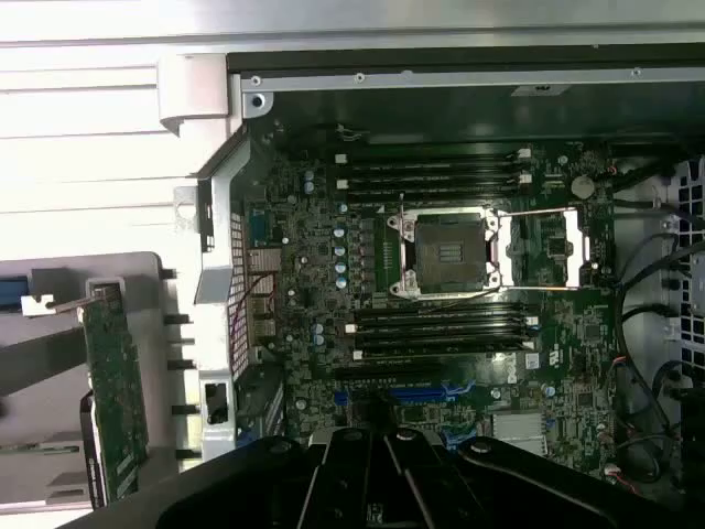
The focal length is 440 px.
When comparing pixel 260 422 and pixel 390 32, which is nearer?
pixel 260 422

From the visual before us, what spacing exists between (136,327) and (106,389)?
77 mm

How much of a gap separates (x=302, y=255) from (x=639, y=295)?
0.972 feet

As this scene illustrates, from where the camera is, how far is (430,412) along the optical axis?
0.363m

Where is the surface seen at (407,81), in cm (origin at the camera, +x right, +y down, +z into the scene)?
(2.7, -9.1, 20.8)

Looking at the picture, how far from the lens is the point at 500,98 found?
0.257 meters

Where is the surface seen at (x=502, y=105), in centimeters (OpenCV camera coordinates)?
(9.4, -10.2, 26.9)

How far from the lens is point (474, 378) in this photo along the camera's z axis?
364 mm

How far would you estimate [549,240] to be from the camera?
363 millimetres

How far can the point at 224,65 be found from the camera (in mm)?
203

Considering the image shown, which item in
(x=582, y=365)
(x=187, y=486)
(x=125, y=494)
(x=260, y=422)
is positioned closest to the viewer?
(x=187, y=486)

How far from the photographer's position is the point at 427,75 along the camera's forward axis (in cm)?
20.8

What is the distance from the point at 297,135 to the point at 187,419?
0.259 meters

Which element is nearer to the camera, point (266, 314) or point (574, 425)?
point (266, 314)

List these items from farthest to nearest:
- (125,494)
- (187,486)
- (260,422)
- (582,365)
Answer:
1. (582,365)
2. (125,494)
3. (260,422)
4. (187,486)

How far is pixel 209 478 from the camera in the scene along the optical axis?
8.6cm

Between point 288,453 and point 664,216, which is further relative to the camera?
point 664,216

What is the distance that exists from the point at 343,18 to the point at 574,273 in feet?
0.918

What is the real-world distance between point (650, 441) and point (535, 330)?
135 mm

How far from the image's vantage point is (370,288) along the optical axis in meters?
0.358

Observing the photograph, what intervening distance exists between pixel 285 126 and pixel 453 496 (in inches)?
10.13

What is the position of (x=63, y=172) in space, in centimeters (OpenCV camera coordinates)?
(-24.7, -8.3, 36.7)

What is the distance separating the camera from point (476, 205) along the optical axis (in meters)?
0.358
